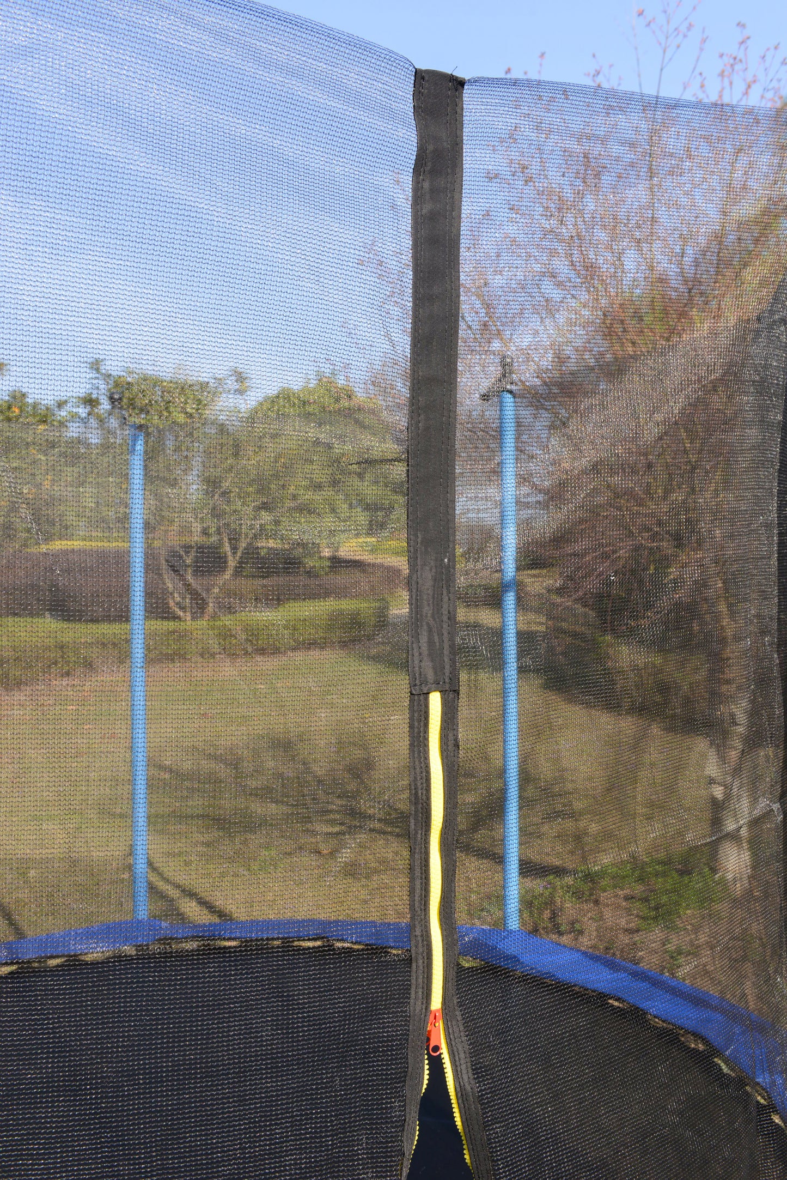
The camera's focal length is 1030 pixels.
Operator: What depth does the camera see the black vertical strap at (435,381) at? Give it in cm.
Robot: 148cm
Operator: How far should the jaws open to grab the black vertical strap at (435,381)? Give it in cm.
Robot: 6cm
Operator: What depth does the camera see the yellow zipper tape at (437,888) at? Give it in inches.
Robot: 57in
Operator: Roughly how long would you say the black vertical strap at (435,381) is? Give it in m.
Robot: 0.89m
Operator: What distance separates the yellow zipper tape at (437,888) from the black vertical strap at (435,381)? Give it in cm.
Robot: 72cm
